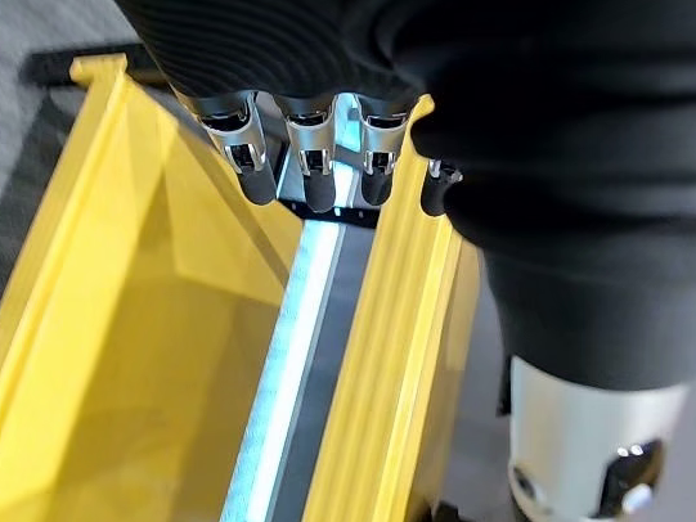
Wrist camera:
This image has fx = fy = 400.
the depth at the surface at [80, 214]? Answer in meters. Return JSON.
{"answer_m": 0.367}
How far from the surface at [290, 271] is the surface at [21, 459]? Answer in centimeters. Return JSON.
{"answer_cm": 47.8}
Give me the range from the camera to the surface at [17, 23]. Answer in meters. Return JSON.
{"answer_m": 0.511}
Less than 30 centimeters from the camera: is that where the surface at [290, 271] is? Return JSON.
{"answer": false}
